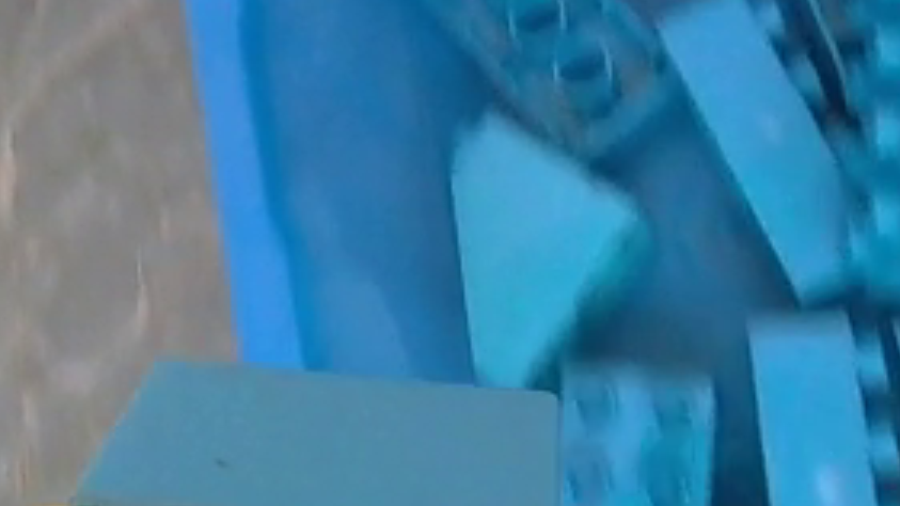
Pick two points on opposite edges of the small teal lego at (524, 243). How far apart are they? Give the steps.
Actual size ≈ 4.2 cm
Edges: (468, 331), (576, 165)
Size in pixels = √((576 − 468)² + (331 − 165)²) = 198 px
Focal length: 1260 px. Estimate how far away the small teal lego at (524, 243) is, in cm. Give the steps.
Distance from the camera = focal length × actual size / size in pixels = 1260 × 4.2 / 198 = 26.7 cm
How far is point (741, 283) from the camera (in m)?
0.272
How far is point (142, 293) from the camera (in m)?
0.330
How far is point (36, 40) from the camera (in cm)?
36.0
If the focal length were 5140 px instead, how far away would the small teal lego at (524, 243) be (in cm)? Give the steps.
Distance from the camera = focal length × actual size / size in pixels = 5140 × 4.2 / 198 = 109.0 cm
